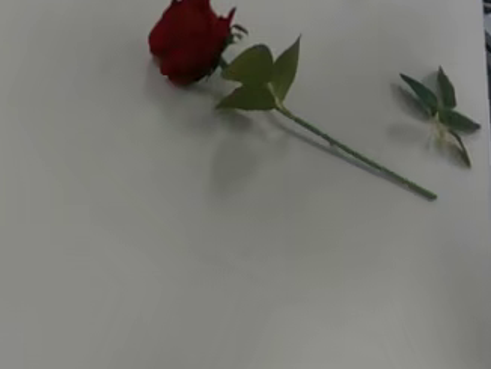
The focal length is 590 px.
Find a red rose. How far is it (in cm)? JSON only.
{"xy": [189, 42], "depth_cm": 50.7}
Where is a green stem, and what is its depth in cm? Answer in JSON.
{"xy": [374, 166], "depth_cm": 56.4}
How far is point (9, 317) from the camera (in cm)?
37.8
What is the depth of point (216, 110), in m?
0.54
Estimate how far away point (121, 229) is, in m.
0.44
